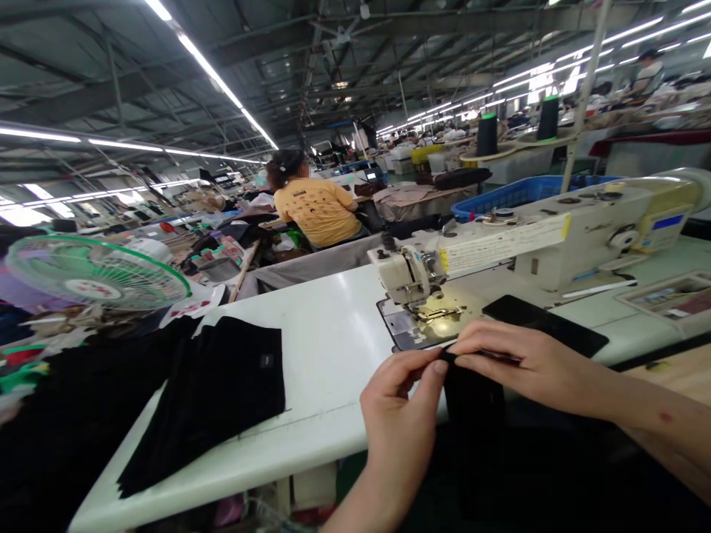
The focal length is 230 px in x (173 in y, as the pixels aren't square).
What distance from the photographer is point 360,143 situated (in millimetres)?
1975

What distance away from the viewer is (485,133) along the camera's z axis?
0.500 meters

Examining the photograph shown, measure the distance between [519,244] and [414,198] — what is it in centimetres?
121.3

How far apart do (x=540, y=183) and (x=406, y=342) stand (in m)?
1.574

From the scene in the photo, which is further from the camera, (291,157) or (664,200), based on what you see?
(291,157)

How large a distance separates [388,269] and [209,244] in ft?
5.502

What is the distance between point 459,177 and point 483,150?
3.730 ft

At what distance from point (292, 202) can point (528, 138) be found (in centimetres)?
121.7

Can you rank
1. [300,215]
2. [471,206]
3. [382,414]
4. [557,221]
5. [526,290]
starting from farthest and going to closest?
1. [300,215]
2. [471,206]
3. [526,290]
4. [557,221]
5. [382,414]

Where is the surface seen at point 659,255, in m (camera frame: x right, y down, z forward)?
(0.637, -0.032, 0.415)

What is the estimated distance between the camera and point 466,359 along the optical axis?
0.682ft

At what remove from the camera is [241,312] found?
684 millimetres

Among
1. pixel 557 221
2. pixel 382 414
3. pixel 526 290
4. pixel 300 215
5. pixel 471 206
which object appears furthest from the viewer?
pixel 300 215

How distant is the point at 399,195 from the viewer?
1505 millimetres

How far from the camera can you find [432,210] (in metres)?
1.533

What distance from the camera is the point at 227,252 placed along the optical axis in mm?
1223

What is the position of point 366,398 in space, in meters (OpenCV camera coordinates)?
(0.011, 0.155, 0.205)

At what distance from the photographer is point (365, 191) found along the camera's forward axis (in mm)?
1866

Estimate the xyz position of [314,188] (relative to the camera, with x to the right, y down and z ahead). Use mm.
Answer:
(-227, -606, 1369)

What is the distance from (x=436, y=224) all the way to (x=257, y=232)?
3.803 feet

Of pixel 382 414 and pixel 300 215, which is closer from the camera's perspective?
pixel 382 414

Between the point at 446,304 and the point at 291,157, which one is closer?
the point at 446,304

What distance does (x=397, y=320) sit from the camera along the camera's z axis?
48.1 centimetres
